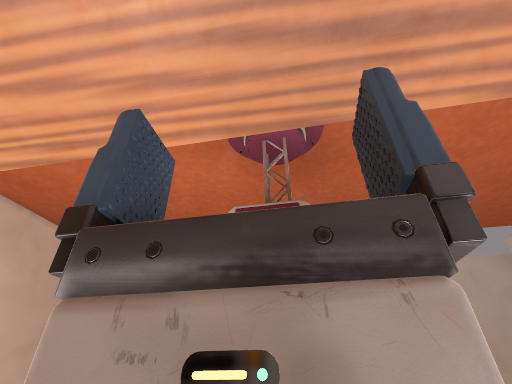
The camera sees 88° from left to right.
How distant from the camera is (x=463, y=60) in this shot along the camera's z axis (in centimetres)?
36.9

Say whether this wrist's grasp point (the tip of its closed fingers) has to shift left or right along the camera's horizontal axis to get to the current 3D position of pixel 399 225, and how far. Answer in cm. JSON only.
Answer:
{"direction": "right", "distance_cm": 3.4}

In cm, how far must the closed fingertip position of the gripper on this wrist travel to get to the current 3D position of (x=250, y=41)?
27.1

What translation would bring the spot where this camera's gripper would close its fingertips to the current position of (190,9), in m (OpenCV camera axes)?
(-0.075, -0.181, 0.185)

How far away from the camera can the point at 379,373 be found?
47 millimetres

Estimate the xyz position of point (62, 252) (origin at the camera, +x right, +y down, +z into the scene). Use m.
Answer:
(-0.060, 0.019, 0.083)

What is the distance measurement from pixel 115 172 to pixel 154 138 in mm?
36

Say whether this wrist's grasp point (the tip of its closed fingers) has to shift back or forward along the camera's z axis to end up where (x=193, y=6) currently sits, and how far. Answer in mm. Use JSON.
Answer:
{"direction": "forward", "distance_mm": 183}

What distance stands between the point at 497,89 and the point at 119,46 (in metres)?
0.553

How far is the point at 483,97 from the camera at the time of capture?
0.421 metres

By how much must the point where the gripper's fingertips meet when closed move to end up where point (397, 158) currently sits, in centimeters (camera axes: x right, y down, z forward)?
(4.4, 2.3, -4.7)

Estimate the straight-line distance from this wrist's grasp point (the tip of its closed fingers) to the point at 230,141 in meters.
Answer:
1.493

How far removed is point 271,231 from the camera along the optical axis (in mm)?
66

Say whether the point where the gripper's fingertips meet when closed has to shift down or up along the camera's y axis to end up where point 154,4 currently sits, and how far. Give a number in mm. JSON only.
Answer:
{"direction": "up", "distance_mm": 184}

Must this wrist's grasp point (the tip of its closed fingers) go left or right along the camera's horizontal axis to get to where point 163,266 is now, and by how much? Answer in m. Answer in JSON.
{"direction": "left", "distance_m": 0.022}

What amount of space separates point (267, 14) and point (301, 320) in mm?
356

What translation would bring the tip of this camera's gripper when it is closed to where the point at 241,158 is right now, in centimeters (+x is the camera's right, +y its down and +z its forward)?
(-9.6, -19.2, 166.1)

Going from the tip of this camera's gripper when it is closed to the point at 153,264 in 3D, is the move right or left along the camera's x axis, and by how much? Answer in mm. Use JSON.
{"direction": "left", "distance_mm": 24}

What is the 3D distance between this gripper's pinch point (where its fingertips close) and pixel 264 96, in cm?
31.0

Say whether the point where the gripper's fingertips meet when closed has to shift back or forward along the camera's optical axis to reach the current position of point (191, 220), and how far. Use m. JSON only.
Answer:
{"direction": "back", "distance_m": 0.055}
